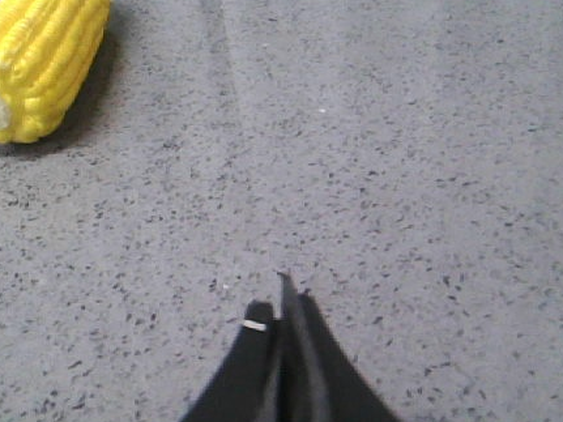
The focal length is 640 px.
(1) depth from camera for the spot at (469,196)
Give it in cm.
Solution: ~22.1 cm
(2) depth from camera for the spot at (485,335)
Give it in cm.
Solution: ~17.5 cm
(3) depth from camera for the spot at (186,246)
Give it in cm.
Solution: ~21.6 cm
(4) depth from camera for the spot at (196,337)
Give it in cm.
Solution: ~18.4 cm
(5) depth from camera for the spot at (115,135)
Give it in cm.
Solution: ~28.0 cm
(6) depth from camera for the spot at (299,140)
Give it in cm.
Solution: ~26.0 cm
